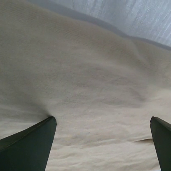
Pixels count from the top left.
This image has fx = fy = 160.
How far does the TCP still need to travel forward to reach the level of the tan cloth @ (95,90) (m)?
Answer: That'd be 0.016 m.
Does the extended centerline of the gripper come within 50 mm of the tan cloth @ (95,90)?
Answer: Yes.
